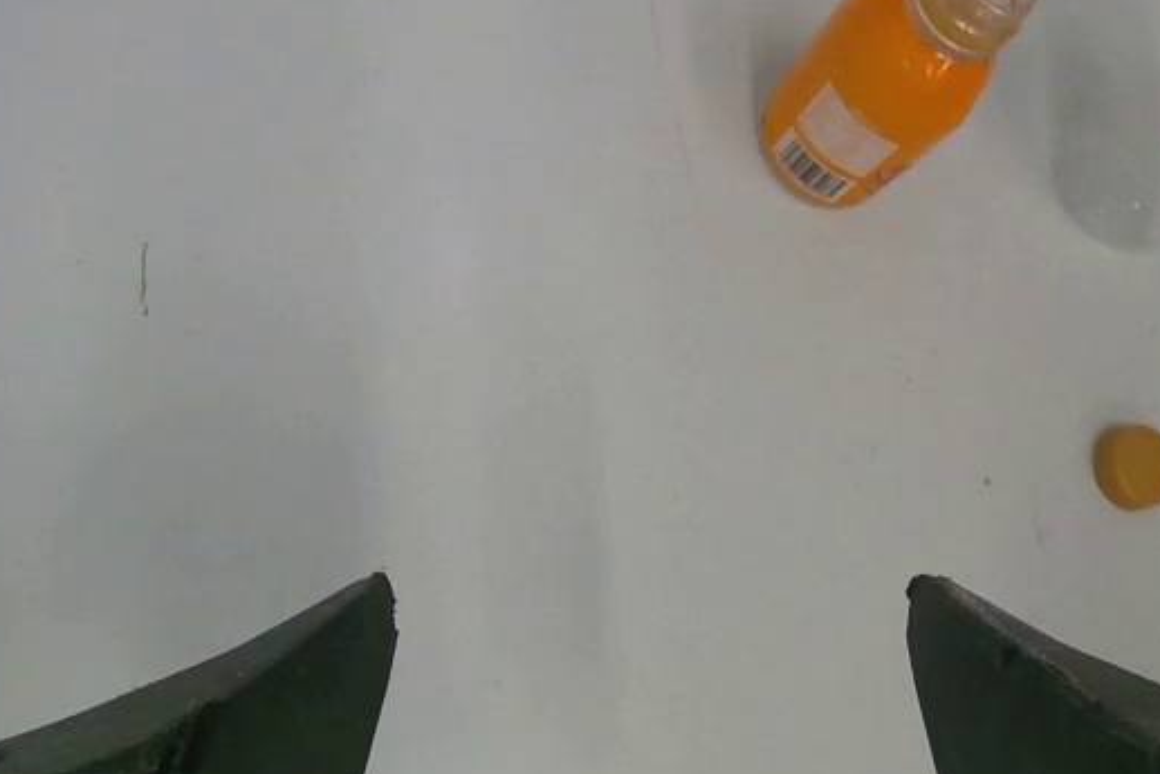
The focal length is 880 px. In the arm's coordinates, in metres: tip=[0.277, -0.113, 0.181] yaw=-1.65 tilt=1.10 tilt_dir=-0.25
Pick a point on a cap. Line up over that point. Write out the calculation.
Cap: pixel (1136, 470)
Spot straight below the gripper: (499, 628)
Gap right in the image ≈ 0.290 m
Gap up in the image ≈ 0.072 m
Image right, in the arm's axes = (cos(yaw), sin(yaw)) = (cos(-1.65), sin(-1.65)) = (-0.079, -0.997)
Image up, in the arm's axes = (-sin(yaw), cos(yaw)) = (0.997, -0.079)
Move = gap right * image right + gap up * image up = 0.290 * (-0.079, -0.997) + 0.072 * (0.997, -0.079) = (0.049, -0.295) m
Goal = tip + move = (0.277, -0.113) + (0.049, -0.295) = (0.326, -0.408) m
Length of the move = sqrt(0.049^2 + (-0.295)^2) = 0.299 m
Lined up already (within 0.02 m)? 0.299 >= 0.02, so no
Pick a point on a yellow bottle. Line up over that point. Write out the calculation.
Yellow bottle: pixel (898, 66)
Spot straight below the gripper: (499, 628)
Gap right in the image ≈ 0.120 m
Gap up in the image ≈ 0.190 m
Image right, in the arm's axes = (cos(yaw), sin(yaw)) = (cos(-1.65), sin(-1.65)) = (-0.079, -0.997)
Image up, in the arm's axes = (-sin(yaw), cos(yaw)) = (0.997, -0.079)
Move = gap right * image right + gap up * image up = 0.120 * (-0.079, -0.997) + 0.190 * (0.997, -0.079) = (0.180, -0.135) m
Goal = tip + move = (0.277, -0.113) + (0.180, -0.135) = (0.457, -0.248) m
Length of the move = sqrt(0.180^2 + (-0.135)^2) = 0.225 m
Lined up already (within 0.02 m)? 0.225 >= 0.02, so no
